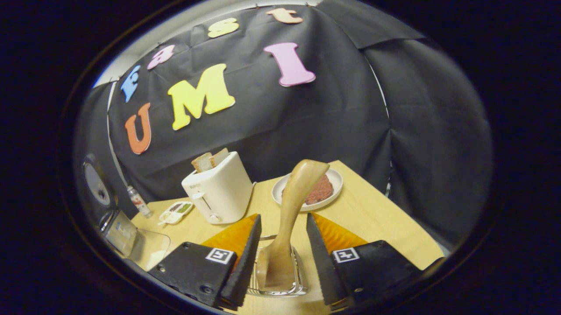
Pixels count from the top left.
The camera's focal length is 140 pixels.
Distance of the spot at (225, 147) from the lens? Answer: 23 inches
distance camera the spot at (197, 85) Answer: 20 inches
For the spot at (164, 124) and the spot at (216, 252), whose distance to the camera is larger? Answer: the spot at (164, 124)
